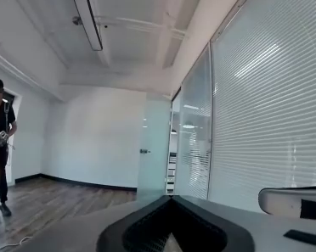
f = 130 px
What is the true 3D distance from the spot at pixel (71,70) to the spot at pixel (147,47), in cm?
223.3

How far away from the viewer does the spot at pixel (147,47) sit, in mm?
2936

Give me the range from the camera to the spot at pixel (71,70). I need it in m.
3.208

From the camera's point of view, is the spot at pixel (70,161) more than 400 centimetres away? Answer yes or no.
No.

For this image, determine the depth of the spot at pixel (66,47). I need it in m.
2.584

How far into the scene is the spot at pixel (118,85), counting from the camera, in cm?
327.3

